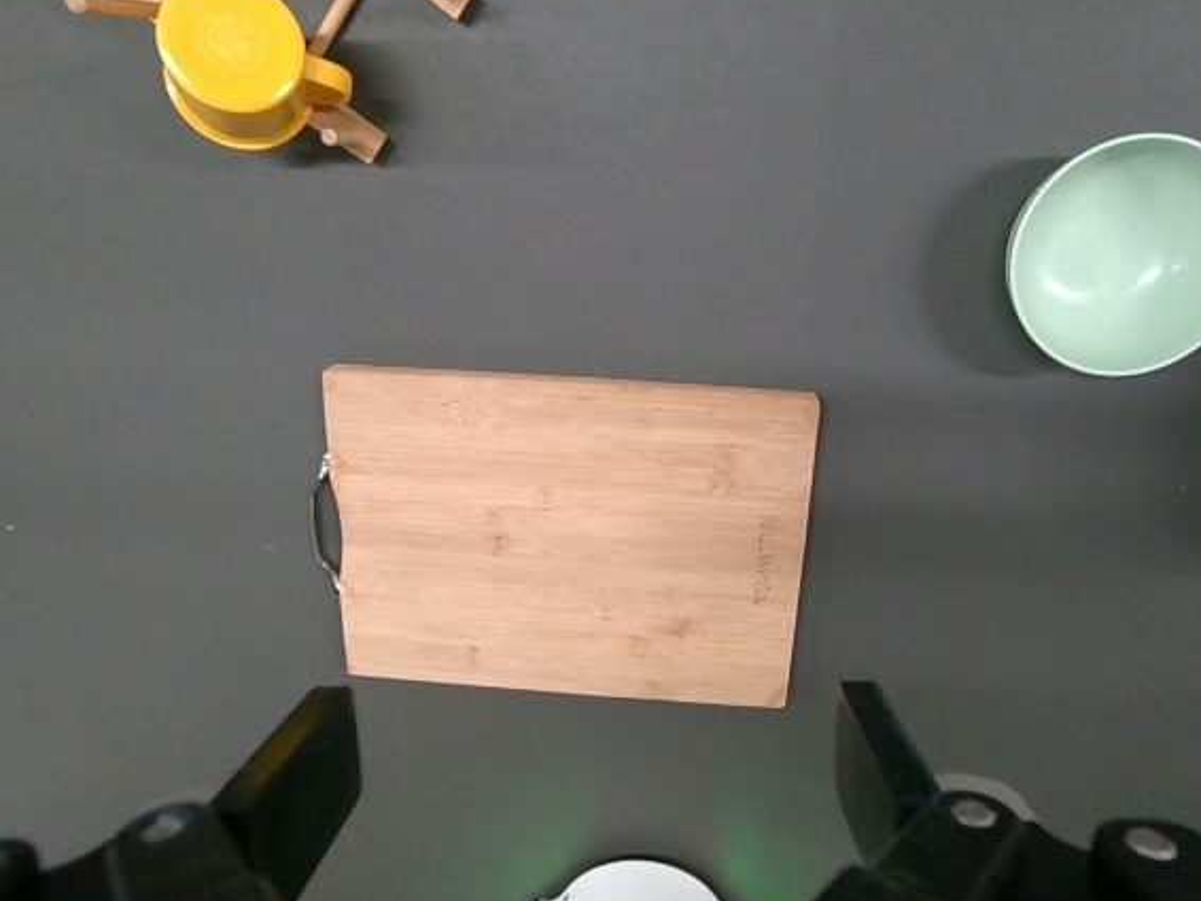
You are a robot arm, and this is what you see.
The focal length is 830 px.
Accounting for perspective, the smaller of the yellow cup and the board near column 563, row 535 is the yellow cup.
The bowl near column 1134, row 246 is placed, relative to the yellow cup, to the right in this shot.
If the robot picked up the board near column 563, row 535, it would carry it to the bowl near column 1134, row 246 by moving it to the right in the frame.
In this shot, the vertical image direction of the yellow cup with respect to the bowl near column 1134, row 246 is up.
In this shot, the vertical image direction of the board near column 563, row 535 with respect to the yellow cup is down.
